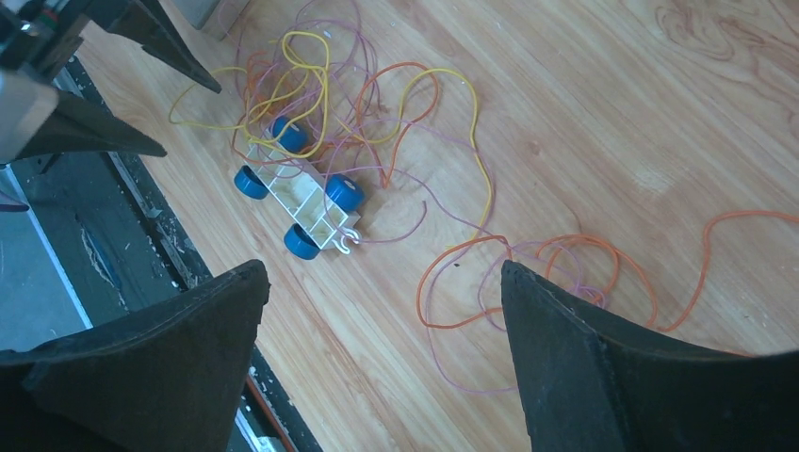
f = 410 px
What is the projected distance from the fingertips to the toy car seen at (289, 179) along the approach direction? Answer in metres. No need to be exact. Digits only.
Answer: 0.13
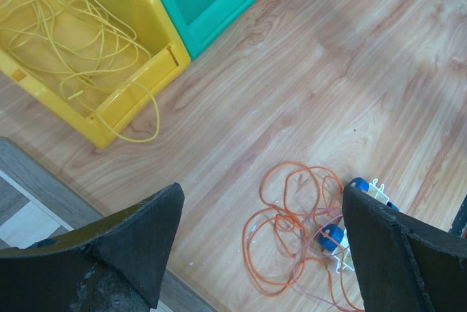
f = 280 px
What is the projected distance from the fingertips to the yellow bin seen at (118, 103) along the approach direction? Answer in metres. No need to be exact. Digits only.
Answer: 0.10
